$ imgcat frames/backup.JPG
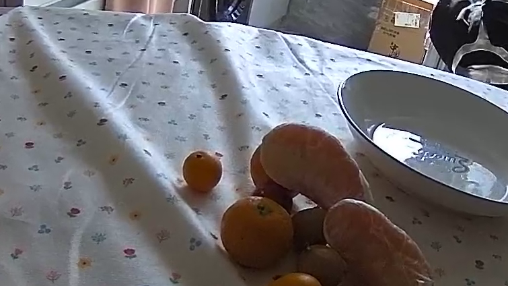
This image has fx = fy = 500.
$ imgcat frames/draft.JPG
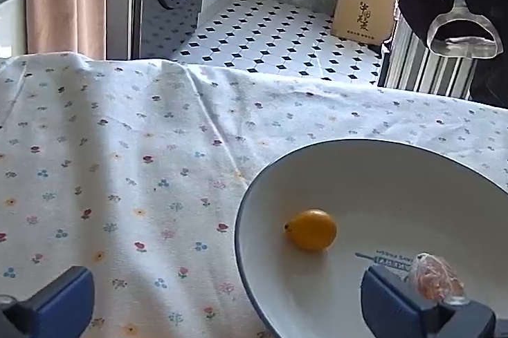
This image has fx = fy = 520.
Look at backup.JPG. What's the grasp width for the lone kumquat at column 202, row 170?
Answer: 2.6 centimeters.
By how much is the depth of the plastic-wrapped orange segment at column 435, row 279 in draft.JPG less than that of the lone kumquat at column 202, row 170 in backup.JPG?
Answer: 4.3 centimeters.
